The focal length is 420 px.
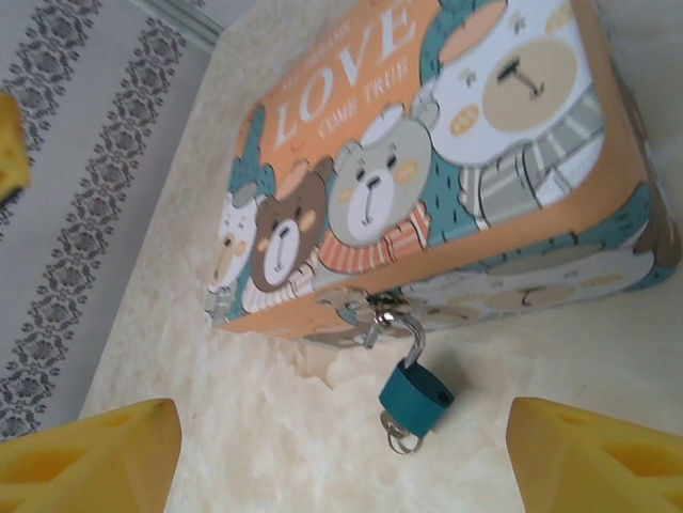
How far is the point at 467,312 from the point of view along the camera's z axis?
0.511ft

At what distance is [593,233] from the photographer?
0.307 ft

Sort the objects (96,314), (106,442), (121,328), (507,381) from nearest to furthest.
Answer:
(106,442), (507,381), (121,328), (96,314)

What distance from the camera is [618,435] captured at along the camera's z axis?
0.236 feet

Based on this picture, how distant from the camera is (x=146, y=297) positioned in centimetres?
54.3

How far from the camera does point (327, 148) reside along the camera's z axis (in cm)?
15.9

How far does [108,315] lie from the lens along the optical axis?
27.54 inches

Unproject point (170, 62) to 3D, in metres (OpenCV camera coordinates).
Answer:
(-0.303, -0.351, 0.736)

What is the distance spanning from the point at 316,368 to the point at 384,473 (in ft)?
0.242

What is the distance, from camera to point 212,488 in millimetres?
281

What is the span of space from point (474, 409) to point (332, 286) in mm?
77

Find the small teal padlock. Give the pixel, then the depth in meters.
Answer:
[415, 395], 0.155 meters

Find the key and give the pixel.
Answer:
[402,436]

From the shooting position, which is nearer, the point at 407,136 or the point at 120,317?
the point at 407,136

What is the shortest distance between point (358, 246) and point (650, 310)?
9.2cm

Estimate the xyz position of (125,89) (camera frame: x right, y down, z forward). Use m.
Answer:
(-0.362, -0.287, 0.696)

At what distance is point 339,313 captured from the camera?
0.157 meters

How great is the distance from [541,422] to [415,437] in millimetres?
106
